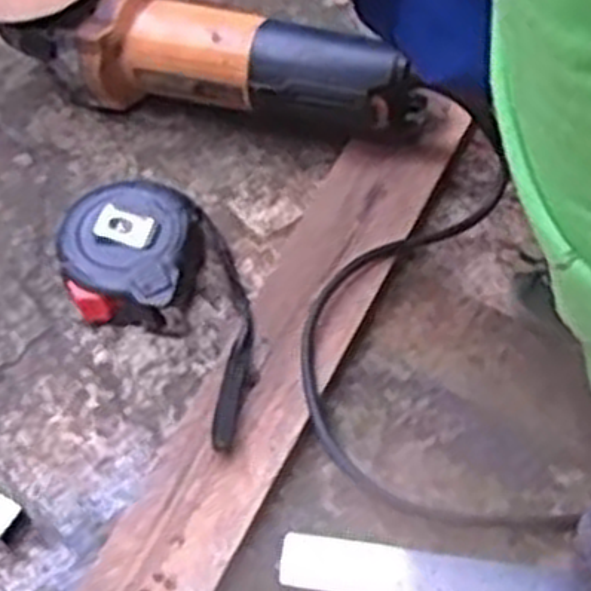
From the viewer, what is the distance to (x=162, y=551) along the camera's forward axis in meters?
0.56

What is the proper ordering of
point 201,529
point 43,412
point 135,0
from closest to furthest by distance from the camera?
1. point 201,529
2. point 43,412
3. point 135,0

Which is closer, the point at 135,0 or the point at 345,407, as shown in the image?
the point at 345,407

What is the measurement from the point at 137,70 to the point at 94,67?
1.02 inches

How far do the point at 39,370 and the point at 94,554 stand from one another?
11.6cm

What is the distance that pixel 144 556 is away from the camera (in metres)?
0.56

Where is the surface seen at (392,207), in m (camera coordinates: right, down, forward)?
(0.058, -0.052, 0.666)

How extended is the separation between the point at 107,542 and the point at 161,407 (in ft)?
0.28

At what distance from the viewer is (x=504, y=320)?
25.10 inches

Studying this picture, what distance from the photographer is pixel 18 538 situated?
584 millimetres

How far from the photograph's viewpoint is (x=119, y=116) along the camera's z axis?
73.8 cm

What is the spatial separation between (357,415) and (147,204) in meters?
0.17

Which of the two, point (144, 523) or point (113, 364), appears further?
point (113, 364)

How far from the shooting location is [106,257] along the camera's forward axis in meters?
0.63

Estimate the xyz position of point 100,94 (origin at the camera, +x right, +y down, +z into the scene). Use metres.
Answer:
(-0.121, -0.125, 0.718)

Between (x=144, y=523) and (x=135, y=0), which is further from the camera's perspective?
(x=135, y=0)

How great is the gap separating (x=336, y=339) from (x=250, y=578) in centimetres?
14.0

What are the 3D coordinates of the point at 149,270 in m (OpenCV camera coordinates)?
(-0.080, -0.013, 0.629)

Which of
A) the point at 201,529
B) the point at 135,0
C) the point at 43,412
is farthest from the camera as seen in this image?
the point at 135,0

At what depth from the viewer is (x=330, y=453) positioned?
0.60 m

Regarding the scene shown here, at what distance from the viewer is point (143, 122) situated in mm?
738

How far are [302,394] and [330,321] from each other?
0.05 m

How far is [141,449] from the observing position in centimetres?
60.8
